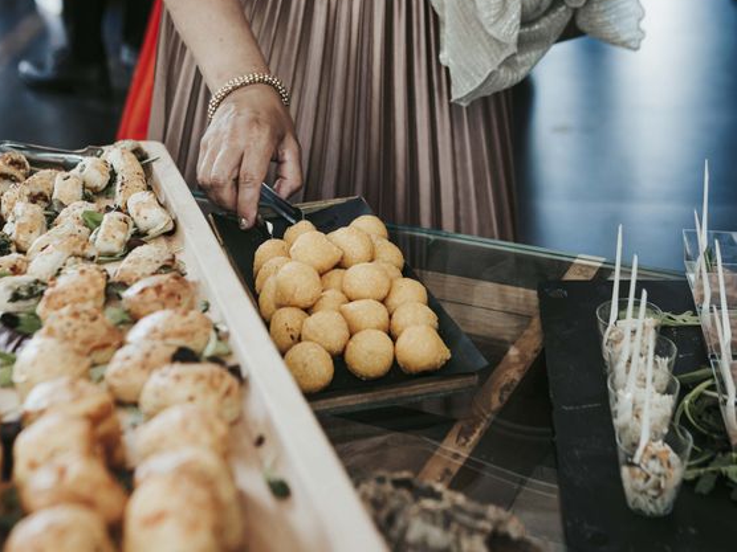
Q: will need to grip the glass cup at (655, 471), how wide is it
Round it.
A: Best guess: 5 cm.
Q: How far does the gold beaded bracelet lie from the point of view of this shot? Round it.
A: Around 130 cm.
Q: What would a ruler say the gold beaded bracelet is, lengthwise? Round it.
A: It's about 7 cm long.
